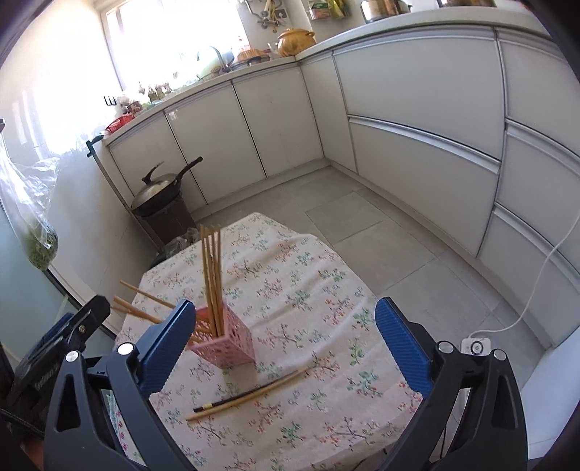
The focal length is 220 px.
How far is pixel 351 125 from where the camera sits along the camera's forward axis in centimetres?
89.6

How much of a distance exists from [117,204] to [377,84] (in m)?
1.28

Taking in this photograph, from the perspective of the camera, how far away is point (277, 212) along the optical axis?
1.20 meters

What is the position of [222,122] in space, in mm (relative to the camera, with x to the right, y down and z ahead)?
(-353, -645, 1075)

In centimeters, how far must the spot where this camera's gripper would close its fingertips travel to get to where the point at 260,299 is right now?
32.4

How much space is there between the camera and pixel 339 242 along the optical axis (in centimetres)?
88.4

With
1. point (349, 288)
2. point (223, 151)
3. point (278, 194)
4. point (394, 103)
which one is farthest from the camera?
point (278, 194)

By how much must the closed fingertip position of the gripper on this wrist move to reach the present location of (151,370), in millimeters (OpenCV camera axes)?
(-51, 13, -68)

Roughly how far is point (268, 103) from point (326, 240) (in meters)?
0.83

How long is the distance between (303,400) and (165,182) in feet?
3.42

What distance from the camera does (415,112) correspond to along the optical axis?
0.51 metres

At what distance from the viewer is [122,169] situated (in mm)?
988

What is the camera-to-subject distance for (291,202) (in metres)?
1.23

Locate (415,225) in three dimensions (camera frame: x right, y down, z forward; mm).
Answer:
(535, -59, 817)

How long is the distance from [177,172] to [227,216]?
40.9 cm

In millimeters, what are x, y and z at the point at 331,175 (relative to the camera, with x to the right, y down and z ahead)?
(286, -400, 1343)

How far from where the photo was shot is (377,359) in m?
0.28

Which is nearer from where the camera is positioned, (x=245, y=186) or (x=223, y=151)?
(x=223, y=151)

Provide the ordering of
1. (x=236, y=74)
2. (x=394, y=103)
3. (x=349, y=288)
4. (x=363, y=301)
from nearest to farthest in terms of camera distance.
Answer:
(x=363, y=301) < (x=349, y=288) < (x=394, y=103) < (x=236, y=74)

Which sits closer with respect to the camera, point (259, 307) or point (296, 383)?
point (296, 383)

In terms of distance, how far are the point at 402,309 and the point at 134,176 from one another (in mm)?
1431

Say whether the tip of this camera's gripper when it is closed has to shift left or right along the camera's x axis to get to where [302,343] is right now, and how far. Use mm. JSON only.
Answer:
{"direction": "right", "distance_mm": 26}

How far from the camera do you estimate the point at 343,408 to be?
0.24 m

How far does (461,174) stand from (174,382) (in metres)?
0.85

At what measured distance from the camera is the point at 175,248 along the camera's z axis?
905 millimetres

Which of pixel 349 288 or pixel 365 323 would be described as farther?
pixel 349 288

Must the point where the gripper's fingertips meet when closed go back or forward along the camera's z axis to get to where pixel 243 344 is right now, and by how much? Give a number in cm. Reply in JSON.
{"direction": "forward", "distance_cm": 19.7}
